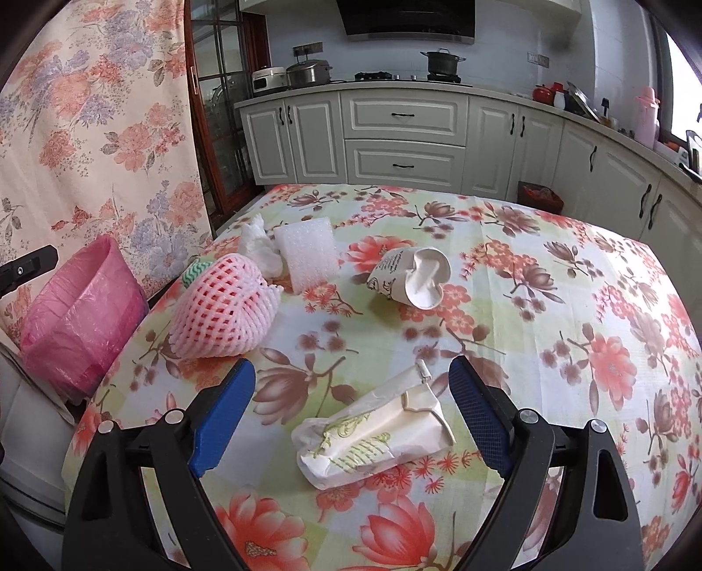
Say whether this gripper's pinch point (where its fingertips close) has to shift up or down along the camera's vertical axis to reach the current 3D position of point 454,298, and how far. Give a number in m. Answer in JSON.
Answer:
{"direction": "up", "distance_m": 0.028}

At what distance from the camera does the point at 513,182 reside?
51.93 inches

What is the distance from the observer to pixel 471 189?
4.772 feet

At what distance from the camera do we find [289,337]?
0.764ft

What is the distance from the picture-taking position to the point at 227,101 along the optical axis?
1576mm

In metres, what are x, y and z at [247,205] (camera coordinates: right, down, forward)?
(-0.808, -0.651, 1.907)

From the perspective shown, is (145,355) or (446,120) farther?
(446,120)

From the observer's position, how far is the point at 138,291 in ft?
1.060

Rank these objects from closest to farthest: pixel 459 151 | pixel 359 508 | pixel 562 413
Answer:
pixel 359 508 < pixel 562 413 < pixel 459 151

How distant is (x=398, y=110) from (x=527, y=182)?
0.861 metres

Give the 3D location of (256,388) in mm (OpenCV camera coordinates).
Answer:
(-77, 78, 199)

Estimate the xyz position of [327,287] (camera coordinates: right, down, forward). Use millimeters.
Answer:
(-25, -3, 274)

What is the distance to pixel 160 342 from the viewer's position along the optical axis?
0.774ft

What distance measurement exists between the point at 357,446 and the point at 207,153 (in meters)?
2.006

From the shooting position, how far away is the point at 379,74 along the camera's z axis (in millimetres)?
1282

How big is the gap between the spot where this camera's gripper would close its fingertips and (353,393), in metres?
0.073

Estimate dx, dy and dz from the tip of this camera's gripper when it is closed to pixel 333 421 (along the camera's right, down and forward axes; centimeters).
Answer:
(-1.1, 3.3, 0.2)

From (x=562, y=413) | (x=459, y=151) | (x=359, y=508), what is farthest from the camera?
(x=459, y=151)

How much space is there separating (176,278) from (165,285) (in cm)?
4.0

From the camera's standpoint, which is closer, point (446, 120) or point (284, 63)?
point (446, 120)

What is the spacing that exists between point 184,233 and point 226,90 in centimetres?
177.0

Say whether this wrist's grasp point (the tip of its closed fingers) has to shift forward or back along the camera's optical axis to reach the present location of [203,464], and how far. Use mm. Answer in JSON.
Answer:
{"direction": "back", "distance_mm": 71}

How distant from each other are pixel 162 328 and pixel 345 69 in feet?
6.896

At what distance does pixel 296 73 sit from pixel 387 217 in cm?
167.8

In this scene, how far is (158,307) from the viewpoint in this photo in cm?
27.7

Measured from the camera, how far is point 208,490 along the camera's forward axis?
0.444 feet

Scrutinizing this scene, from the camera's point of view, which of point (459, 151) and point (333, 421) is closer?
point (333, 421)
